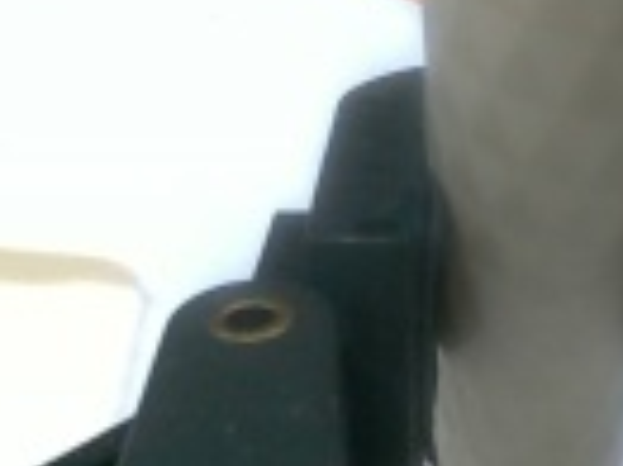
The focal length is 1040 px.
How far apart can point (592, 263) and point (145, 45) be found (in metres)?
0.39

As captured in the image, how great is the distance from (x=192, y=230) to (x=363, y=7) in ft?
0.58

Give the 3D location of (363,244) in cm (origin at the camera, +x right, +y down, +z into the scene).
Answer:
(0.4, 0.1, 7.7)

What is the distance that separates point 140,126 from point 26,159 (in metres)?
0.04

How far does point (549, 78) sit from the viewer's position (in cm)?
7.3

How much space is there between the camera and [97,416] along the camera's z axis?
30.6 centimetres

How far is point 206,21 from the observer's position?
1.556 feet

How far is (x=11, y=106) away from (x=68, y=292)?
110mm

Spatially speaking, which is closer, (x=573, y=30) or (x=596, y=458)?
(x=573, y=30)

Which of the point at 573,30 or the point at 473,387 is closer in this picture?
the point at 573,30

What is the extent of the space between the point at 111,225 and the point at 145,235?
0.01m

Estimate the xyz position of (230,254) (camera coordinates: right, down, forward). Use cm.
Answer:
(-2.6, 0.6, 35.6)

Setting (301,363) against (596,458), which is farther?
(596,458)

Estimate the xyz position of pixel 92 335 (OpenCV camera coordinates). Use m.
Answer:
(-0.064, 0.030, 0.328)

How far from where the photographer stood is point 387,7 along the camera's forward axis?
491 millimetres

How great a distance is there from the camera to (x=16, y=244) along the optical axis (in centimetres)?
34.7

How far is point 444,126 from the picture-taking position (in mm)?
83

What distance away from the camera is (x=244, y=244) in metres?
0.36

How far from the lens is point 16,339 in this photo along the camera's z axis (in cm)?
32.6

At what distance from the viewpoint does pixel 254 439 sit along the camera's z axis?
0.06m

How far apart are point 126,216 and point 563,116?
0.31 metres
